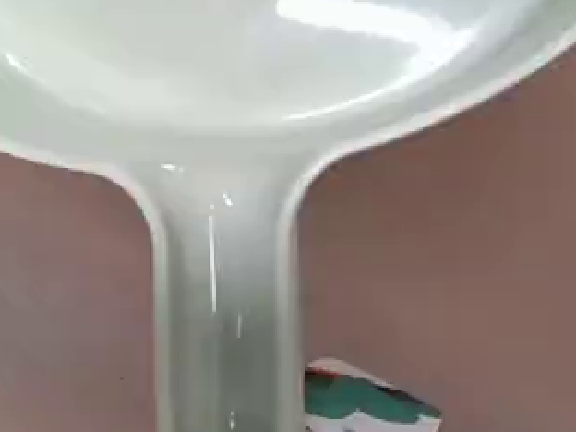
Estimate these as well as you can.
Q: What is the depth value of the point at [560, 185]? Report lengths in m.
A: 0.388
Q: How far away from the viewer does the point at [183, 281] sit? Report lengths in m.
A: 0.145
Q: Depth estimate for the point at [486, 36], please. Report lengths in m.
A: 0.192
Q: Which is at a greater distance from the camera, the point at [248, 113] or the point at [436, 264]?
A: point at [436, 264]
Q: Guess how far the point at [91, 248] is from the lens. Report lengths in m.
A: 0.527
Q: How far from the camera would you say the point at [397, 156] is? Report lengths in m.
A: 0.419
